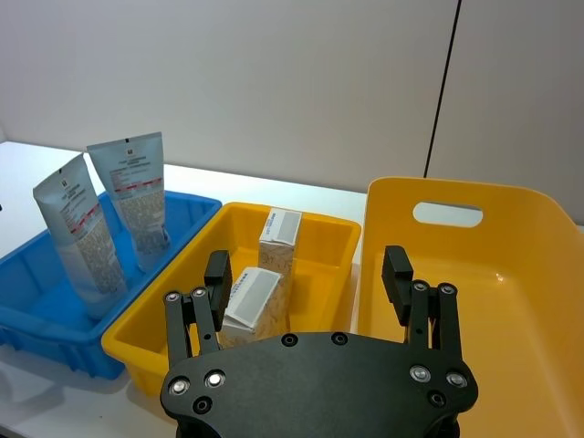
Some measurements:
please estimate depth for point column 84, row 267
34.8cm
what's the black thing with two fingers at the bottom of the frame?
the robot's gripper
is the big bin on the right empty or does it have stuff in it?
The part of it in view looks empty.
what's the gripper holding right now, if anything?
nothing, the jaws are empty
What's the depth to point column 73, row 277?
35.6cm
Not the pixel distance, the real one: how far is point column 348, row 80 from the large handled bin near column 474, row 275?
32.8cm
